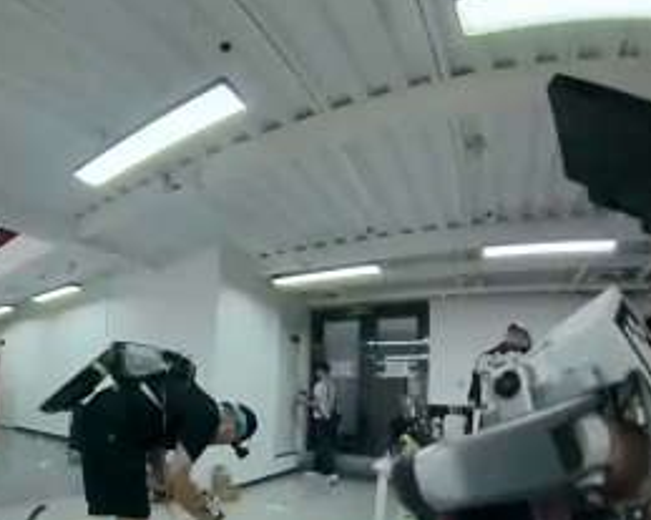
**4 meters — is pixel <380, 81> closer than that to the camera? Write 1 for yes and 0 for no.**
1

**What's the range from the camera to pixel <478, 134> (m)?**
about 2.73 meters

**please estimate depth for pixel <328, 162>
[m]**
about 3.01 meters

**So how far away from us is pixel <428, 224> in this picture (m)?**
about 4.03 meters

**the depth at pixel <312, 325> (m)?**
about 5.65 meters

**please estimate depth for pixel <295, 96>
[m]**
about 2.36 meters

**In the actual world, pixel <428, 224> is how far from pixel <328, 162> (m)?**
about 1.45 meters

